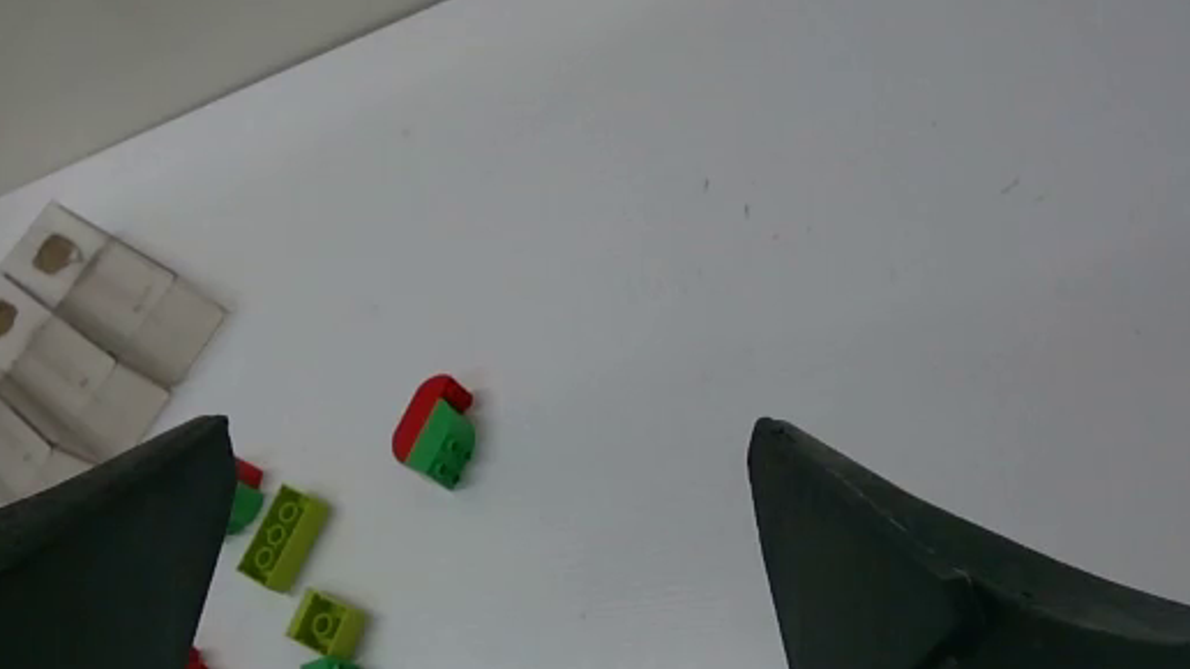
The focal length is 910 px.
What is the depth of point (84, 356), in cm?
80.1
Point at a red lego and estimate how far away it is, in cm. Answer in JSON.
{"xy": [439, 388], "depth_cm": 57.3}
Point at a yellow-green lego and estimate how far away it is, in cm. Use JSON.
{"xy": [284, 538], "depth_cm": 58.5}
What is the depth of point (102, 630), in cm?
10.5
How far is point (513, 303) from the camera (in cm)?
62.0
